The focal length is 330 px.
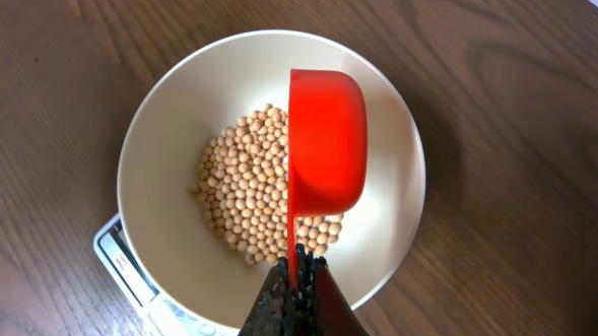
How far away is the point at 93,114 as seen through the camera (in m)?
0.30

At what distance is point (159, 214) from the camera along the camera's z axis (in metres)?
0.20

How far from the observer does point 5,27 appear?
0.32 meters

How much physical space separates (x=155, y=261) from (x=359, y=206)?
0.13m

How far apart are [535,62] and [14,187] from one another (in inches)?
18.76

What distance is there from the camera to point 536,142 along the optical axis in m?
0.28

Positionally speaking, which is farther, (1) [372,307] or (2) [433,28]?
(2) [433,28]

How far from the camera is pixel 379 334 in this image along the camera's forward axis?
9.94 inches

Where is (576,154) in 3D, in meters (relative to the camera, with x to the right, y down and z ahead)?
(0.225, -0.011, 0.271)

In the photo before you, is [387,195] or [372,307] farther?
[372,307]

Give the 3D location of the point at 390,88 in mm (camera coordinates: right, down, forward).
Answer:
(49, -43, 180)

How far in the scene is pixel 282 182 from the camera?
23.3 centimetres

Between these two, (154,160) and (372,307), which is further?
(372,307)

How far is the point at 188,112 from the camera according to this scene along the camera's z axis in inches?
8.39

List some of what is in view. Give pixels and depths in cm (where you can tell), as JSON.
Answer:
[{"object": "red scoop", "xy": [325, 143]}, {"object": "bowl", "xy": [160, 174], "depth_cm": 20.5}, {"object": "beans", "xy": [252, 199], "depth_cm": 22.8}]

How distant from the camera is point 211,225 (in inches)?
8.94

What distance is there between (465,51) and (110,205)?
341 millimetres

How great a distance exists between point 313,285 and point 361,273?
0.11m
